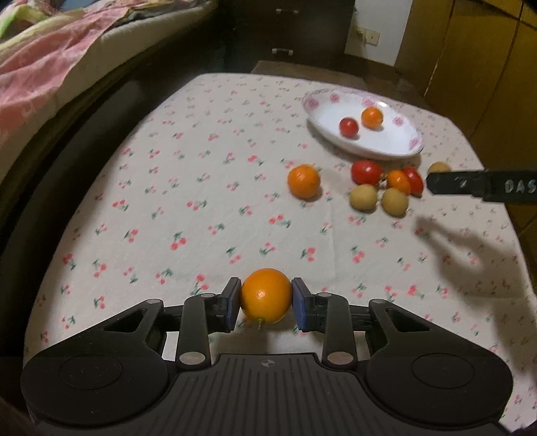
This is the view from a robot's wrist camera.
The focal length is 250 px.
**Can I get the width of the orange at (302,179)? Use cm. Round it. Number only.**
3

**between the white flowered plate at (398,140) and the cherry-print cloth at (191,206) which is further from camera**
white flowered plate

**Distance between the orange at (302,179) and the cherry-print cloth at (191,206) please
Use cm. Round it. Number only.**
11

